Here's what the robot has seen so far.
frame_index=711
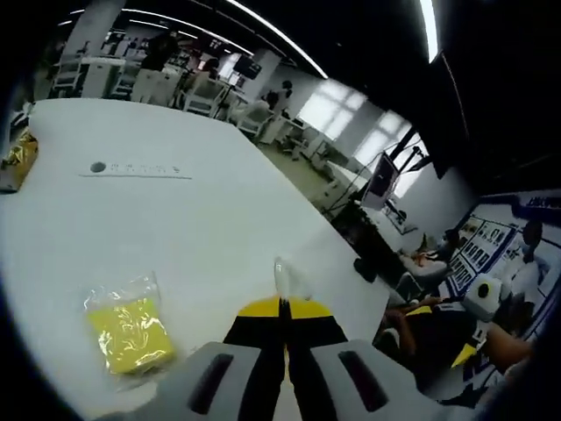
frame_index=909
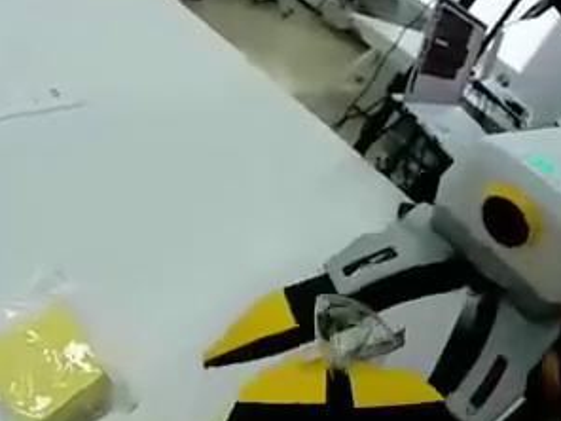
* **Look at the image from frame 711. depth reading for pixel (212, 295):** 0.24 m
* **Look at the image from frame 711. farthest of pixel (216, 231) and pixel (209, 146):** pixel (209, 146)
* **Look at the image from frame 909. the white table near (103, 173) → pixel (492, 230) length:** 0.42 m
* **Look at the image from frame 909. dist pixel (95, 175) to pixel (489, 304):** 0.42 m
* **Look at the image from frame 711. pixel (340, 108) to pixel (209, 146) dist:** 5.01 m
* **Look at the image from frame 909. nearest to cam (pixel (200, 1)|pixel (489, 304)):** pixel (489, 304)
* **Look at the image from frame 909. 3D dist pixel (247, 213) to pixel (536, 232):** 0.41 m
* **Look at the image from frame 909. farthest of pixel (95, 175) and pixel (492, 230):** pixel (95, 175)
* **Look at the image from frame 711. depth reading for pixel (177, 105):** 2.08 m
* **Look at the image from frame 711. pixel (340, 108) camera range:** 4.47 m
